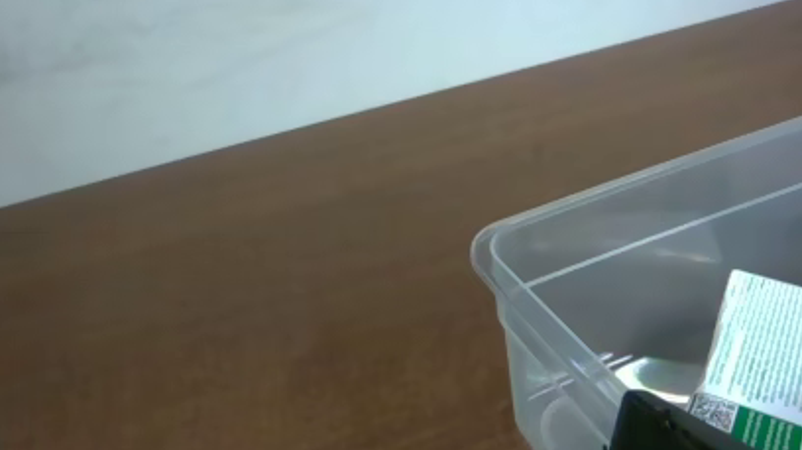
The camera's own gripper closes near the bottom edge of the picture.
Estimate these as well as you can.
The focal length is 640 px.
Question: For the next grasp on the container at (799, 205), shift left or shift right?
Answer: right

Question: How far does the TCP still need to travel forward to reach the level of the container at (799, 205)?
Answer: 0.199 m

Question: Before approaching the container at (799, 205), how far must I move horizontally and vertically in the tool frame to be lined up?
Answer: 0.233 m right, then 0.060 m down

